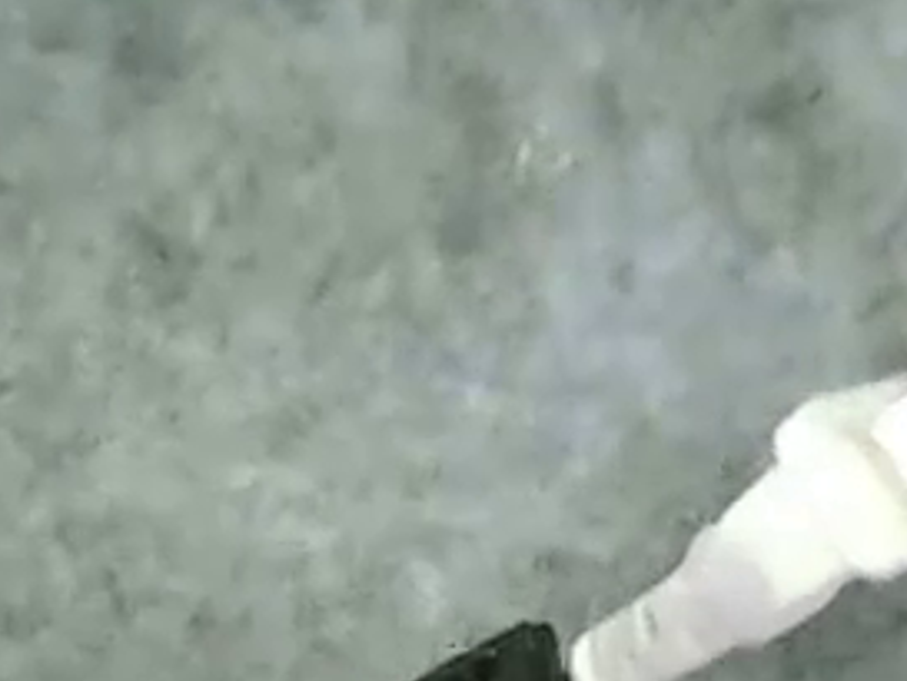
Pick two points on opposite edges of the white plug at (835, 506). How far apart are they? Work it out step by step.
Real size ≈ 1.6 cm
Edges: (788, 415), (872, 578)
Apparent size = √((872 - 788)² + (578 - 415)²) = 183 px
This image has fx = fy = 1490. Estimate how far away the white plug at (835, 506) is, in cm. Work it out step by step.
Depth = focal length × real size / apparent size = 1490 × 1.6 / 183 = 13.0 cm
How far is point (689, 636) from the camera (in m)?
0.14
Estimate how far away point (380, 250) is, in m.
0.12
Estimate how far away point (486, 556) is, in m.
0.14
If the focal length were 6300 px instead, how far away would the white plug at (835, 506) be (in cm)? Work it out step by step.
Depth = focal length × real size / apparent size = 6300 × 1.6 / 183 = 55.1 cm
